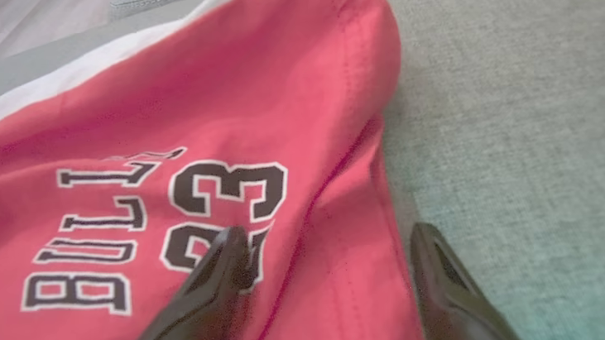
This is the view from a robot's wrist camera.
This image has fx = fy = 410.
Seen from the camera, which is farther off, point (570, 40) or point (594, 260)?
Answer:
point (570, 40)
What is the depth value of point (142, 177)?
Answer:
10.9 cm
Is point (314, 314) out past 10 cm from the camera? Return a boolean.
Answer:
false
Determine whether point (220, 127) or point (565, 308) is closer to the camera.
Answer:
point (565, 308)
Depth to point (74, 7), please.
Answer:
165.9 cm
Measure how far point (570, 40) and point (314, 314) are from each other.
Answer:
11.9 cm
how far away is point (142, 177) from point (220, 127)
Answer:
2.5 cm
